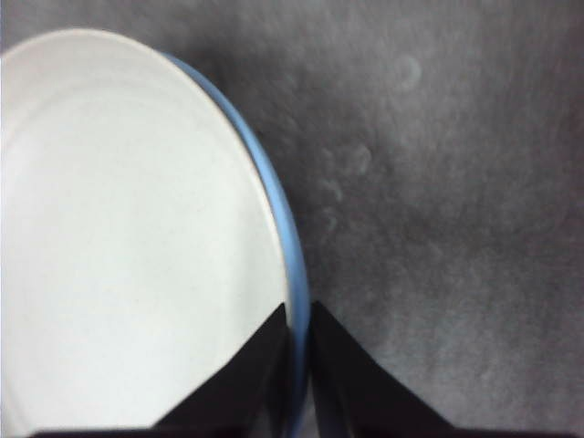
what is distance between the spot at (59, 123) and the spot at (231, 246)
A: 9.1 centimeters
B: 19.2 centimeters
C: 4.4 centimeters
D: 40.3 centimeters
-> A
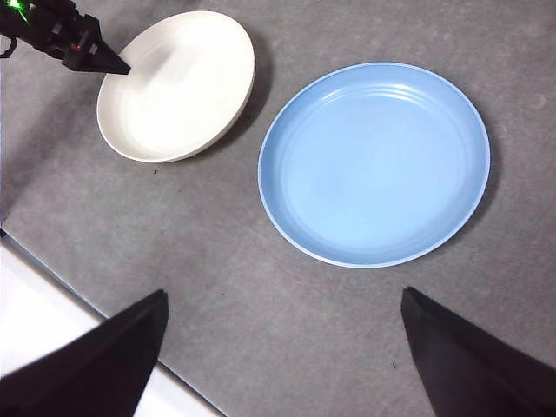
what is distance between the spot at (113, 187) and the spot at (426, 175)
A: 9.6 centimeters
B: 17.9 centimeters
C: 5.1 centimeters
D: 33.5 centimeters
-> D
